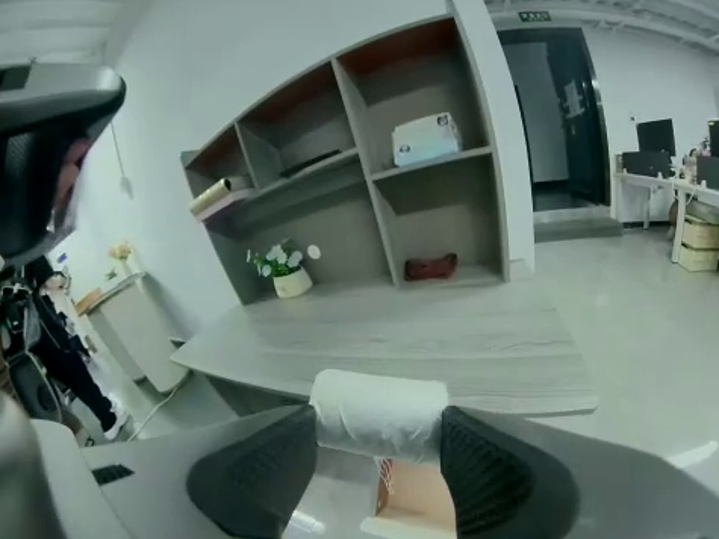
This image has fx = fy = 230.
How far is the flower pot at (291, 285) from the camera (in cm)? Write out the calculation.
Physical span ≈ 12.0 cm
Edge pixels: (275, 290), (310, 279)
Span in pixels = sqrt((310 - 275)^2 + (290 - 279)^2) = 37 px
Distance = focal length * physical span / span in pixels = 230 * 12.0 / 37 = 74.6 cm
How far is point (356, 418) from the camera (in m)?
0.094
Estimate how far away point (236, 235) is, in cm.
73.6
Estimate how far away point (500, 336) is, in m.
0.311
